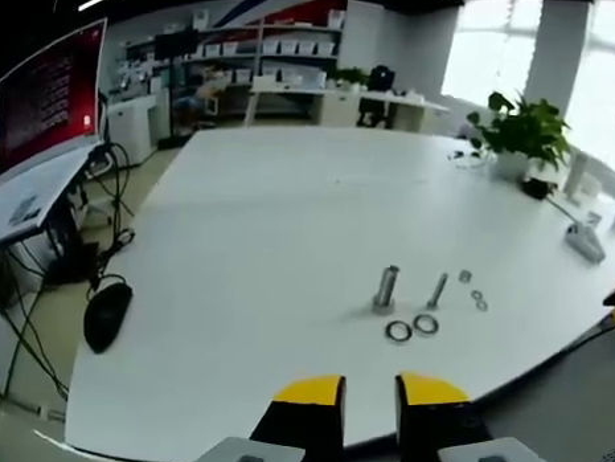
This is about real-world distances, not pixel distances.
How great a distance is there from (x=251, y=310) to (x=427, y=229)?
1.219ft

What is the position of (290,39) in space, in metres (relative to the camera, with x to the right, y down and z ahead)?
(-0.506, -3.524, 4.308)

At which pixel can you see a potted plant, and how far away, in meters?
(523, 135), 0.736 meters

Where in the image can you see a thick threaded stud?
(384, 286)

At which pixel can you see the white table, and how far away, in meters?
(269, 233), 0.493 meters

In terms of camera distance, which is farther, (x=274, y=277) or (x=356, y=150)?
(x=356, y=150)

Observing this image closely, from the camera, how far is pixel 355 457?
19.6 cm

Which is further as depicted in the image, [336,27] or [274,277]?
[336,27]

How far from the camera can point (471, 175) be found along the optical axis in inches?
32.78

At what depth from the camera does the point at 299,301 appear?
365 mm

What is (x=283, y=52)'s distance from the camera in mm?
4395

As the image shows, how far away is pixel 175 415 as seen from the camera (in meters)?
0.223

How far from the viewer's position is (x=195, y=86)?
405.4 centimetres

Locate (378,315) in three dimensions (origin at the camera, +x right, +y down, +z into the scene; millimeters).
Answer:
(91, 110, 343)

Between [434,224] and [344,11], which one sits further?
[344,11]

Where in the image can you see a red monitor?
[50, 95]

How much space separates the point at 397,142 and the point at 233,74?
4630 mm

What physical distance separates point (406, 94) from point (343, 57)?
2077 millimetres

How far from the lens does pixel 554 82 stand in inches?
70.31

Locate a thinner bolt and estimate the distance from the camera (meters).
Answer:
(438, 290), 0.331 meters

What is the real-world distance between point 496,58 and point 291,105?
11.401ft

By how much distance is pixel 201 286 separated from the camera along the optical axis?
38.1 centimetres
